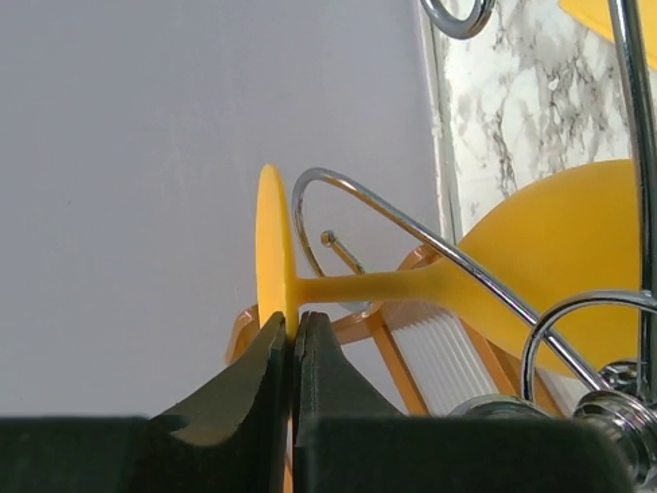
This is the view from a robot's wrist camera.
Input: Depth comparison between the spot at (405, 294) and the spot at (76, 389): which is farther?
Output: the spot at (76, 389)
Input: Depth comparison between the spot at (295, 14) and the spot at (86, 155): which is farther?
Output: the spot at (295, 14)
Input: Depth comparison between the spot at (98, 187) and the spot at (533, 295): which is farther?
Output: the spot at (98, 187)
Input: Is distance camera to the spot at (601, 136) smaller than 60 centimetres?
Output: yes
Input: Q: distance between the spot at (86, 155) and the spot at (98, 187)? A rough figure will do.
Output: 3 centimetres
